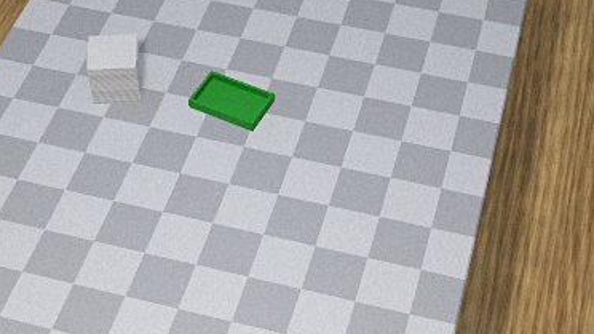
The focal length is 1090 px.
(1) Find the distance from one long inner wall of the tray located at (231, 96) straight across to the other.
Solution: 1.7 inches
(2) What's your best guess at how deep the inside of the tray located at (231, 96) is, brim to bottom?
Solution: 0.3 inches
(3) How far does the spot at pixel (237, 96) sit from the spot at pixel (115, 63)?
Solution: 5.2 inches
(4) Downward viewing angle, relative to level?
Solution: 49 deg
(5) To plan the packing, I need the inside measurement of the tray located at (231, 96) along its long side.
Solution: 2.8 inches
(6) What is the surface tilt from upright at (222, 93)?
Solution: 89 deg
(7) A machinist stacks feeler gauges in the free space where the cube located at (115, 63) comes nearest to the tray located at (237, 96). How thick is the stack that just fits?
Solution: 2.0 inches
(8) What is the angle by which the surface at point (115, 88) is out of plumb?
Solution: 0 deg
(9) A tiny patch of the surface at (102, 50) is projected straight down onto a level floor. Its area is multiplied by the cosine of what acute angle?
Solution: 0 deg
